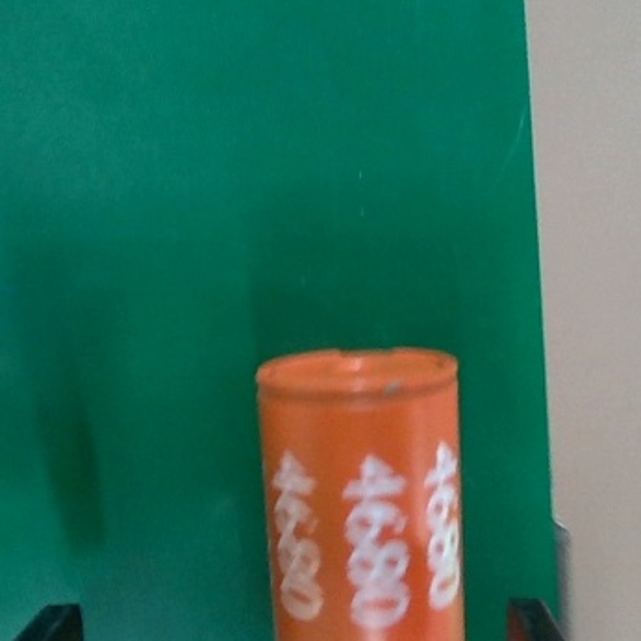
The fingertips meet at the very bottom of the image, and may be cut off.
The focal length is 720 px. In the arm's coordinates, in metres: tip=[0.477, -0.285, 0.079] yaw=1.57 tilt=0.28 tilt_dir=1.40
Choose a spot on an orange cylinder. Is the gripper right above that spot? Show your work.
Orange cylinder: at (364, 549)
Where the gripper would land: (299, 618)
Error right in the picture ≈ 0.009 m
Error up in the picture ≈ 0.024 m
Picture right, in the arm's axes = (cos(yaw), sin(yaw)) = (cos(1.57), sin(1.57)) = (0.001, 1.000)
Picture up, in the arm's axes = (-sin(yaw), cos(yaw)) = (-1.000, 0.001)
Move = error right × picture right + error up × picture up = 0.009 × (0.001, 1.000) + 0.024 × (-1.000, 0.001) = (-0.024, 0.009) m
Target = tip + move = (0.477, -0.285) + (-0.024, 0.009) = (0.453, -0.276) m
Length of the move = √((-0.024)² + 0.009²) = 0.026 m
Lined up (within 0.02 m)? 0.026 ≥ 0.02, so no
